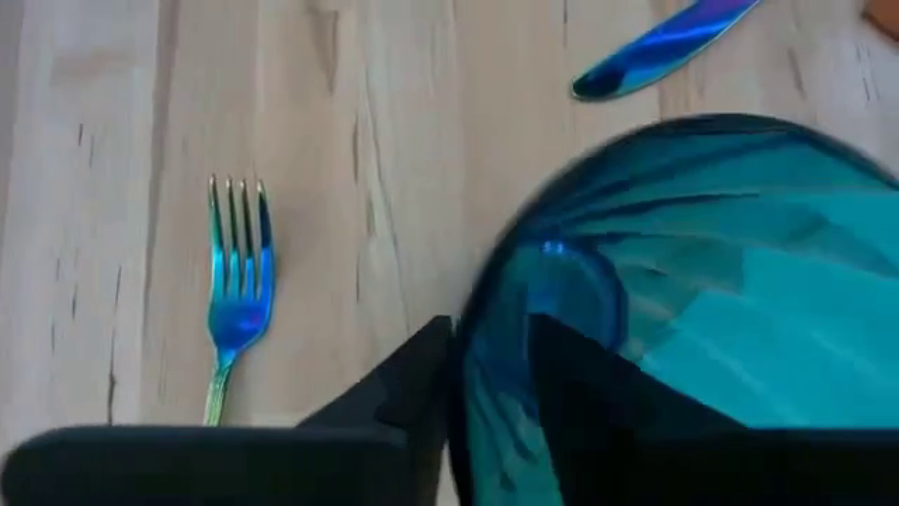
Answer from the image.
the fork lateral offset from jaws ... left 10 cm
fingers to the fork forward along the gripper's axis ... 6 cm
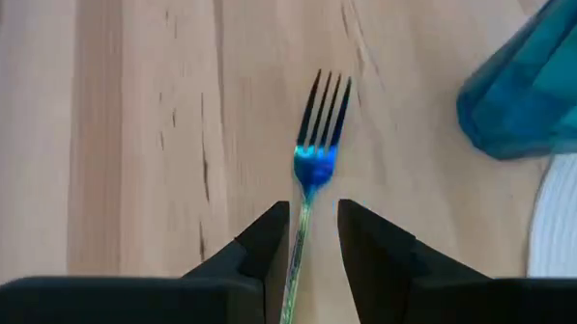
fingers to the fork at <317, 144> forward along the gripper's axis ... 8 cm
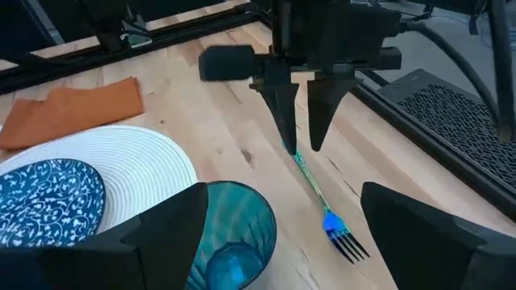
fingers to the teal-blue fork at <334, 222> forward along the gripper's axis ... 16 cm
